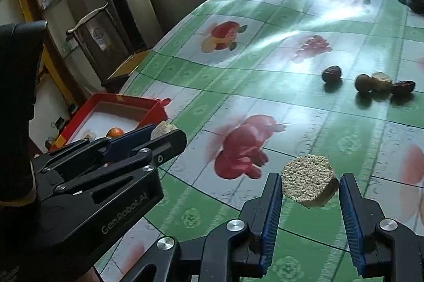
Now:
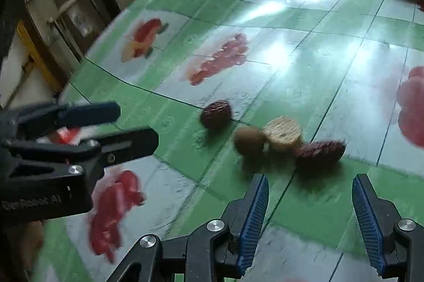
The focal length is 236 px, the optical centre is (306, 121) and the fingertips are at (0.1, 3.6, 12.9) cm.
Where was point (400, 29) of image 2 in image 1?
[423, 33]
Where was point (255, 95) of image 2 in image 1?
[350, 67]
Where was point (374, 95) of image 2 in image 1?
[418, 66]
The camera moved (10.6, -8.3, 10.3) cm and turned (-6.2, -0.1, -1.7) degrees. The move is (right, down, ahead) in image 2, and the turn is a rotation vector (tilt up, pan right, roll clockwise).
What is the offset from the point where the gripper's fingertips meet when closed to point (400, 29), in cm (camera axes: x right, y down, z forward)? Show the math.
Same point in image 1: (423, 33)
Lens distortion: too large to triangulate
Estimated depth ~ 23.9 cm
Right of the camera ~ 10.7 cm
Down from the camera ~ -10.5 cm
From the fingertips = (right, down, depth) - fingertips = (10.7, -10.5, 23.9) - (0.1, 3.6, 12.9) = (10.6, -14.1, 11.0) cm
Between the fingers? no
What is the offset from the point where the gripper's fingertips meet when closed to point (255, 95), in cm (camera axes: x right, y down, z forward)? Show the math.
Same point in image 1: (350, 67)
Lens distortion: small
Without the rotation = (350, 67) rotated by (6.2, 0.1, 1.7) degrees = (354, 41)
Parallax in x = 354 - 255 = 99 px
Pixels from centre = 354 - 306 = 48 px
Depth = (focal length * move right - pixels from centre * move ahead) / parallax = (236 * 10.6 - 48 * 10.3) / 99 = (2501.6 - 494.4) / 99 = 2007.2 / 99 = 20.3 cm
Right of the camera = (x - centre x) * depth / focal length = (255 - 306) * 20.3 / 236 = -4.4 cm
Down from the camera = (y - centre y) * depth / focal length = (95 - 121) * 20.3 / 236 = -2.2 cm
From the fingertips = (right, down, depth) - fingertips = (-4.4, -2.2, 20.3) - (0.1, 3.6, 12.9) = (-4.5, -5.8, 7.4) cm
Between the fingers? no
